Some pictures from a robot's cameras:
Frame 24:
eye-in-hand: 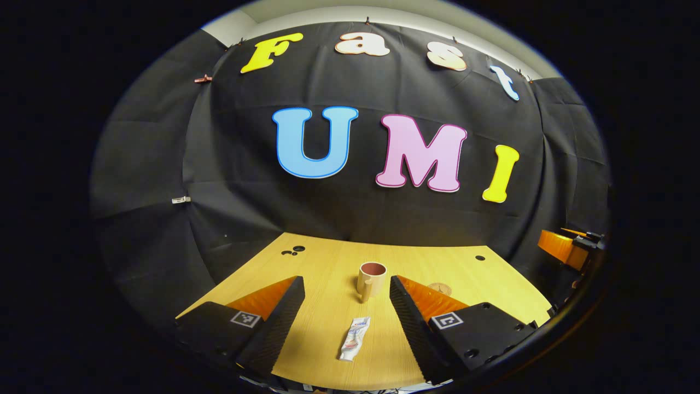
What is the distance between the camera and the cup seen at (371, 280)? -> around 39.3 cm
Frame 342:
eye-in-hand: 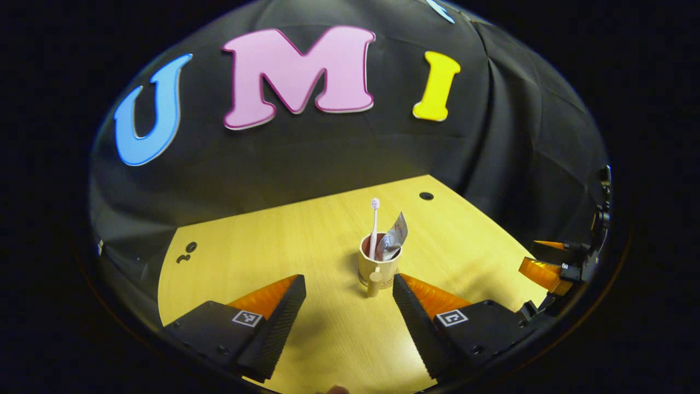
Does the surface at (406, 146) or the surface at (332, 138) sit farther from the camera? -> the surface at (406, 146)
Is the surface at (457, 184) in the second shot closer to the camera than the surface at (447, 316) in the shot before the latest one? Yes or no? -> no
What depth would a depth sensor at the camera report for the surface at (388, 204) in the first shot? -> around 67.7 cm
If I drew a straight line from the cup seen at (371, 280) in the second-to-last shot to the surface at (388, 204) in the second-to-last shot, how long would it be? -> around 36.6 cm
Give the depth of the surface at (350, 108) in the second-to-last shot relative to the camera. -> around 55.6 cm
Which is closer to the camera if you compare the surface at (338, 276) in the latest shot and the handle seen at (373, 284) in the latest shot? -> the handle seen at (373, 284) in the latest shot
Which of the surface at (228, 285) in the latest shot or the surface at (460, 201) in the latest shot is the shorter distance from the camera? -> the surface at (228, 285) in the latest shot
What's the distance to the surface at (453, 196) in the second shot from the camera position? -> around 57.3 cm
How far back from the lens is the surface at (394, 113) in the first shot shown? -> around 55.5 cm
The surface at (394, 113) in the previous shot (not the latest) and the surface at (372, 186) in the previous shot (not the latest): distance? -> around 33.3 cm
